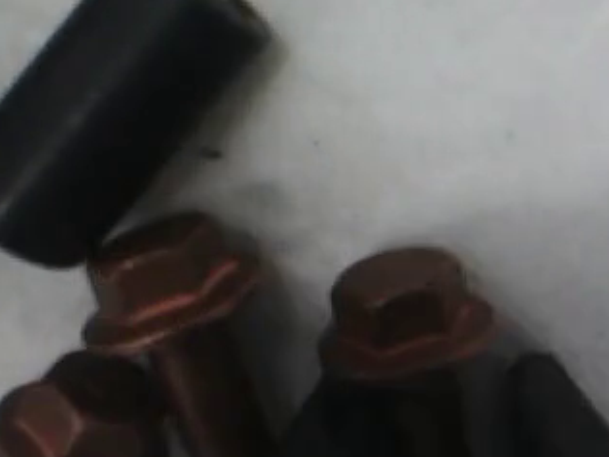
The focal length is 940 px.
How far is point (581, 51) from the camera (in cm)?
11.2
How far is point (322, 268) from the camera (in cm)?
11.6
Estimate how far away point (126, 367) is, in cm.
10.8
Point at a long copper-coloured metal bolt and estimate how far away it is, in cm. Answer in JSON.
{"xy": [170, 278], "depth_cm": 10.1}
